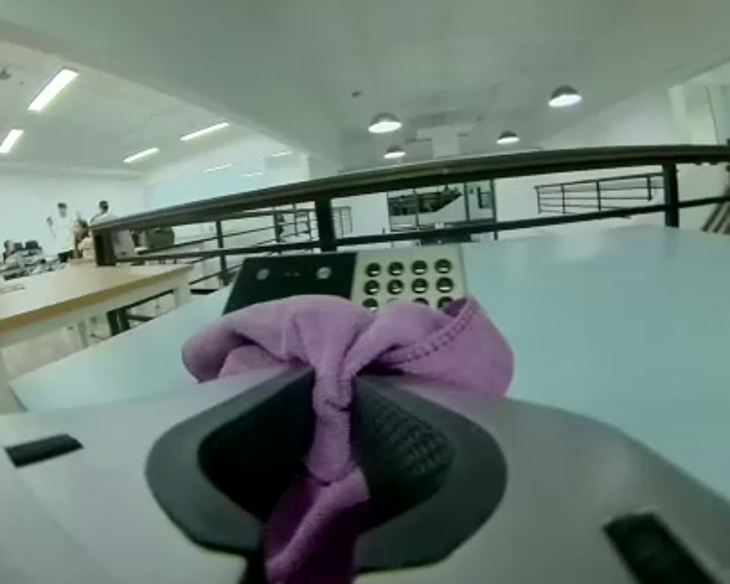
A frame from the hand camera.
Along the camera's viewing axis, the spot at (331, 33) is 2.52 metres out.
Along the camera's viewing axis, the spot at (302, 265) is 0.18 metres out.
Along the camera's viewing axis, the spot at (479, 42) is 2.79 metres out.
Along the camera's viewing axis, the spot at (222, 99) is 2.14 metres out.
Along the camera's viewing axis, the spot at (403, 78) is 3.69 metres out.
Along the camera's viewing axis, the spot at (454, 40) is 2.78 metres out.
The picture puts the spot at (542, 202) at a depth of 6.13 metres.
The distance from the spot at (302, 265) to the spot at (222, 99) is 3.14 metres.
